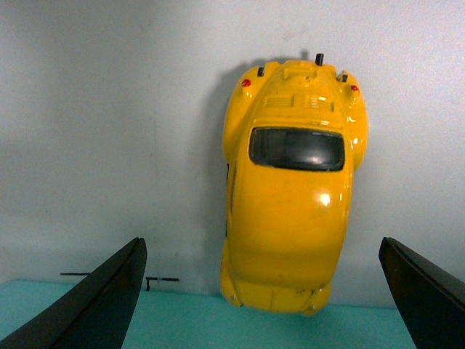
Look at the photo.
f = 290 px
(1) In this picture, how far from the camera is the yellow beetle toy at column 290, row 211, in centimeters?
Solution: 7.8
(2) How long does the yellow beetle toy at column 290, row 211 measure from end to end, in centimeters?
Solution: 8.3
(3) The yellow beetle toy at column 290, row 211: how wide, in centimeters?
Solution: 3.6
